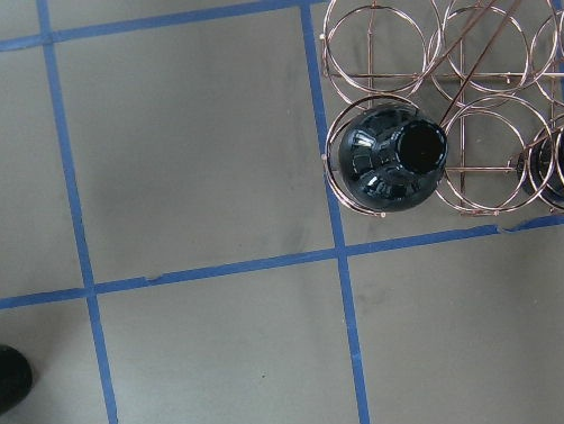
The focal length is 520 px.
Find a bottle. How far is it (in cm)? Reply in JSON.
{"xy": [391, 149], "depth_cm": 25.9}
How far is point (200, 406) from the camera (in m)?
0.518
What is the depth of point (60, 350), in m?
0.511
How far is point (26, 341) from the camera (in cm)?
51.0
